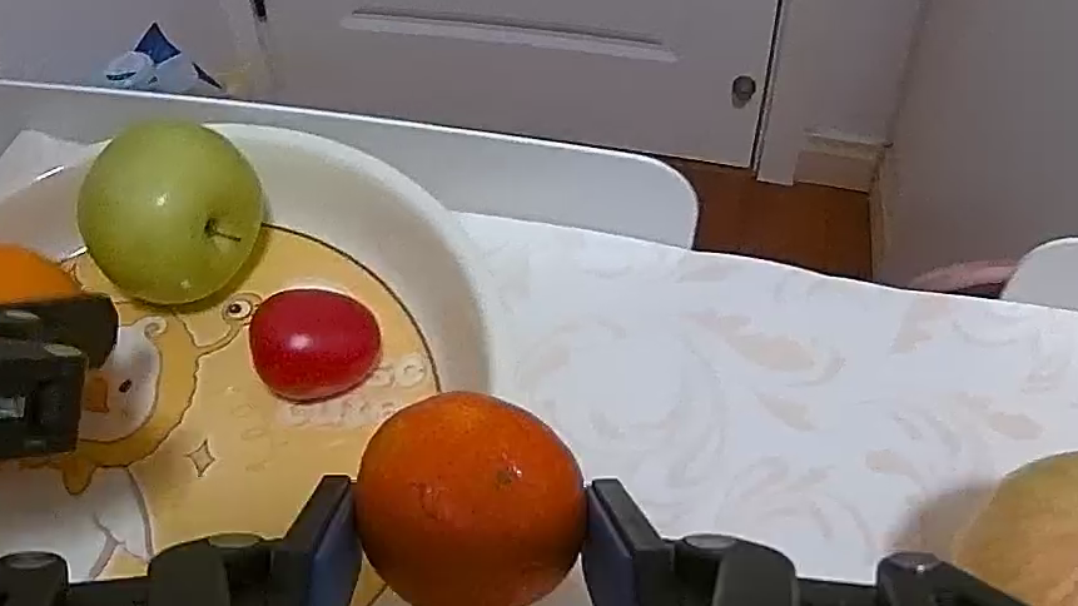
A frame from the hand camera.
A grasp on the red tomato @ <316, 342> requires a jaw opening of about 4 cm.
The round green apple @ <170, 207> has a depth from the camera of 26 cm.
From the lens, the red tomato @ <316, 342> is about 25 cm away.
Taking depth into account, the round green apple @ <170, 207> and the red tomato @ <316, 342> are 6 cm apart.
